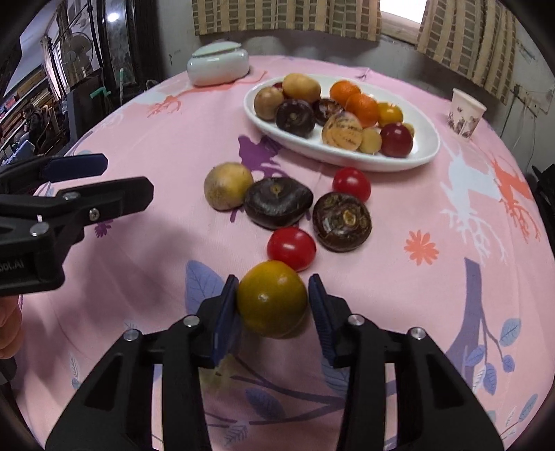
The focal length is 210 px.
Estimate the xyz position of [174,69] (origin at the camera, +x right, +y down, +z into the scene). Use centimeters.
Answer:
(-68.4, -106.4, 103.6)

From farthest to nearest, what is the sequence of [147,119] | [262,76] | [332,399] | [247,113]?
[262,76] → [147,119] → [247,113] → [332,399]

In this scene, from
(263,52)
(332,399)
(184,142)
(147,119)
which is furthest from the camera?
(263,52)

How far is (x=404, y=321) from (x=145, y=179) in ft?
0.58

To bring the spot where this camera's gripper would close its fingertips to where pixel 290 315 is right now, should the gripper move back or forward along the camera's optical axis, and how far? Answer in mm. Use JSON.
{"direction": "back", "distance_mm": 29}

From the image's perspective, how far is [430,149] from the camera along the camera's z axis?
0.18 meters

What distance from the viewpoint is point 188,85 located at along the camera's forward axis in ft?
1.26

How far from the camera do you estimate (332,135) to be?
17.8cm

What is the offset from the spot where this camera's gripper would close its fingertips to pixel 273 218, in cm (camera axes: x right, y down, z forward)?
(-0.2, -4.2, 1.5)

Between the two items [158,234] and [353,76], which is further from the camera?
[353,76]

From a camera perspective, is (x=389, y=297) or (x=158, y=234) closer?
(x=389, y=297)

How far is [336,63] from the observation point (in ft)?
2.47

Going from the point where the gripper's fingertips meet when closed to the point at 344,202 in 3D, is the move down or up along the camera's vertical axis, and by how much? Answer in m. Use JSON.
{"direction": "up", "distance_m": 0.053}

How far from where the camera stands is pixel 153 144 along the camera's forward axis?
0.770 ft

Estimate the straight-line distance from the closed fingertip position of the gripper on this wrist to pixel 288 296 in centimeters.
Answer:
2.9

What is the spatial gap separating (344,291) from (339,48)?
1.04 meters

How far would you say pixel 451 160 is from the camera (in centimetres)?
21.0

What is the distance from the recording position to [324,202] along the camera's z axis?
0.473ft

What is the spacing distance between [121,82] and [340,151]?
1.67 metres

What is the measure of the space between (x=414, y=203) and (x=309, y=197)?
0.362 ft

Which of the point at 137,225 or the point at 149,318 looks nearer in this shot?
the point at 149,318

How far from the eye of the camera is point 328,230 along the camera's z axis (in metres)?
0.14

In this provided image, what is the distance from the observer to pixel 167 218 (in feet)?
0.55

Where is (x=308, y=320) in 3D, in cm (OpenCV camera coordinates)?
(2.1, 5.8, 12.1)

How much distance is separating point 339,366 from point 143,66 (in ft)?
5.12

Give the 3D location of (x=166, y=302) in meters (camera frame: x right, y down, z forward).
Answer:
(-0.075, 0.053, 0.128)

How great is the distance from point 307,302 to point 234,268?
56 millimetres
